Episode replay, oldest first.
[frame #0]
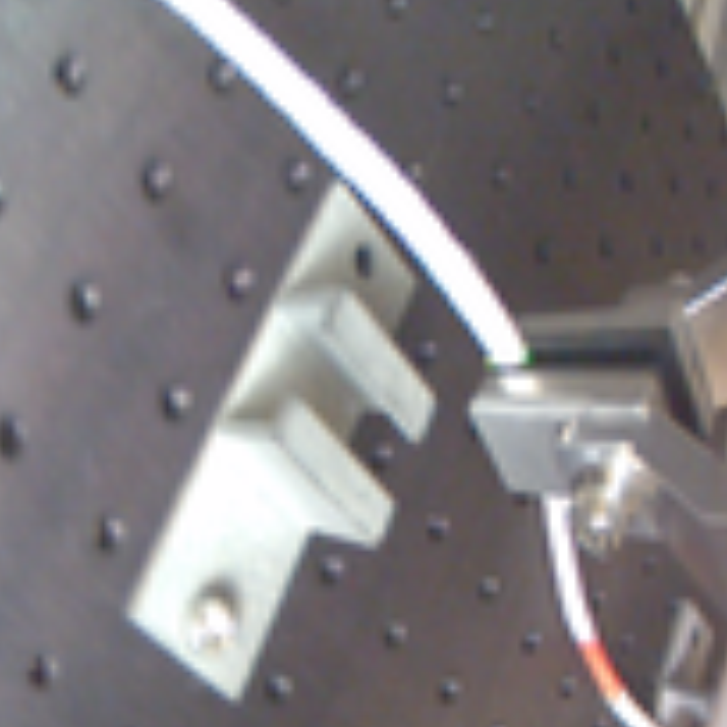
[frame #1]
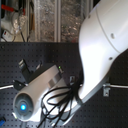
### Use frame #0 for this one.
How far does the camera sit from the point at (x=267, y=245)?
6.6 in

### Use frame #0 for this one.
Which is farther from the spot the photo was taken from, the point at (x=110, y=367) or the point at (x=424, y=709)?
The point at (x=424, y=709)

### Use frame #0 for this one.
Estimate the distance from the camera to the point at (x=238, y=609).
6.2 in

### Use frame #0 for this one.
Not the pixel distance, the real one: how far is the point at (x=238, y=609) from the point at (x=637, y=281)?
6.8 in

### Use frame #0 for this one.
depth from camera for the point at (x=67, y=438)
5.5 in

